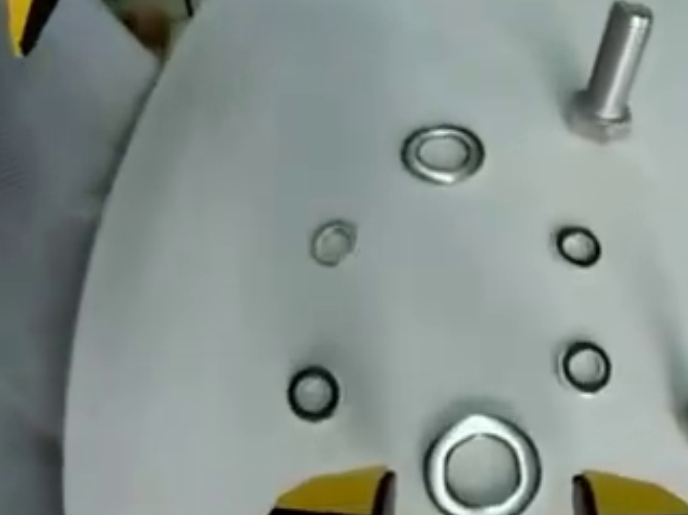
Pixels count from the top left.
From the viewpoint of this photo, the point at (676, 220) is 151 mm away.
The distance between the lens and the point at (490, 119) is 198 mm.
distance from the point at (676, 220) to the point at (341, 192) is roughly 141 mm
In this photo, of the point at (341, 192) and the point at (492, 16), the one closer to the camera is the point at (341, 192).
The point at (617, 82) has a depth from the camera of 156 mm.
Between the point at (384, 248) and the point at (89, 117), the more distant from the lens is the point at (89, 117).
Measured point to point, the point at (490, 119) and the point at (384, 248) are 85 mm apart.
